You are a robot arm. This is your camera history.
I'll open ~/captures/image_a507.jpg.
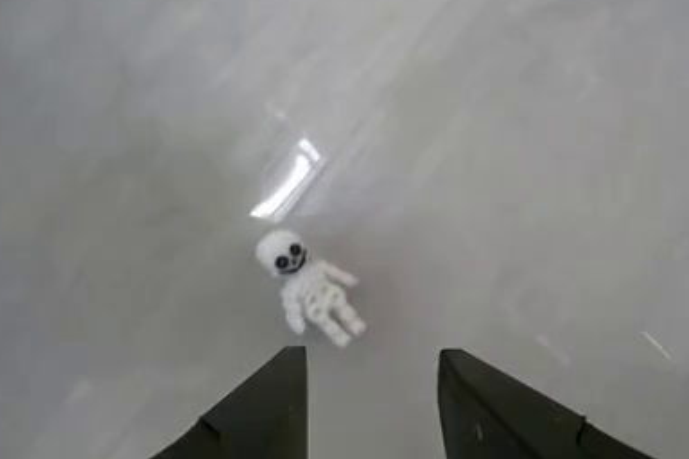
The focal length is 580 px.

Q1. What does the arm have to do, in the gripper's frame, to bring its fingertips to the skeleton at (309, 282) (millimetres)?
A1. left: 14, up: 1, forward: 45

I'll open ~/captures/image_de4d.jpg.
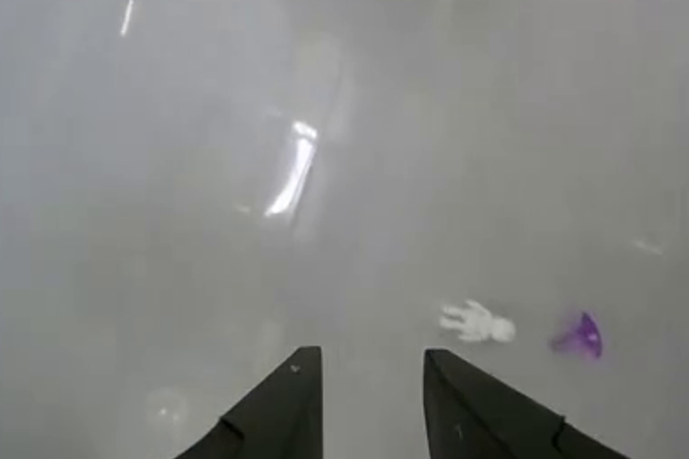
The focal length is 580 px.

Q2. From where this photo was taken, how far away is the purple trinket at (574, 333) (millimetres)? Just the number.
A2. 288

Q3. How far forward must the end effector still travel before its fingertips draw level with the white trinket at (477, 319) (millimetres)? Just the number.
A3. 155

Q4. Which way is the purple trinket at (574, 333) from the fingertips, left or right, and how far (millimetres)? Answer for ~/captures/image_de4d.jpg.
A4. right: 115

